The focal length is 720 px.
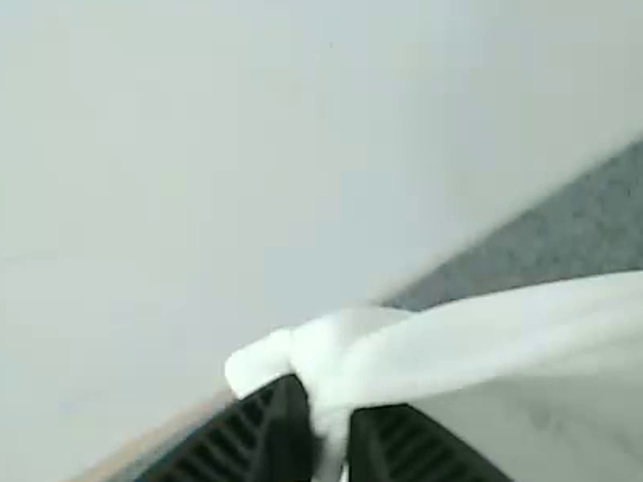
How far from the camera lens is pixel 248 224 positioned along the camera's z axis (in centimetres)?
45.3

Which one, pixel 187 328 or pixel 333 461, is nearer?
pixel 333 461

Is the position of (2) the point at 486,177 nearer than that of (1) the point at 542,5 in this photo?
No

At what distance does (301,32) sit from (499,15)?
116 mm

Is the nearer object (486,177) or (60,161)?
(60,161)

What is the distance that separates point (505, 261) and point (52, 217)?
0.939 ft

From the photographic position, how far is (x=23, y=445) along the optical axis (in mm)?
519

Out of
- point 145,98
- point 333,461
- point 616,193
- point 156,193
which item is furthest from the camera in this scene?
point 616,193

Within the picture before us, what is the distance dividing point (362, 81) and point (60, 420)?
314mm

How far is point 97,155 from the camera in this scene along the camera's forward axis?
1.282ft

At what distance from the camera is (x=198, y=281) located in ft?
1.54

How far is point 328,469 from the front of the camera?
0.12m

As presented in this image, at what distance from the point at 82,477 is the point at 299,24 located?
37.7 cm

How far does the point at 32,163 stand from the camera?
1.254ft

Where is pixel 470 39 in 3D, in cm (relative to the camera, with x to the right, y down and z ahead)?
(8.5, -11.5, 41.6)

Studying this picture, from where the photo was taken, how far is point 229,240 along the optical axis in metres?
0.46

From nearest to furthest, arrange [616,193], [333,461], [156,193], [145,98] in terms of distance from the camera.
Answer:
1. [333,461]
2. [145,98]
3. [156,193]
4. [616,193]

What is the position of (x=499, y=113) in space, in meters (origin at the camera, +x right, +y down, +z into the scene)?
(0.112, -0.080, 0.454)

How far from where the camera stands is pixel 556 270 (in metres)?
0.47

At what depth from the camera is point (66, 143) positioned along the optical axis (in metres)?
0.38

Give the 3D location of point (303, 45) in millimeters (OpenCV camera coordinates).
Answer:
(-9, -102, 387)

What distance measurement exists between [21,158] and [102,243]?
70mm

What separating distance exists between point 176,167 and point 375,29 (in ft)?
0.43
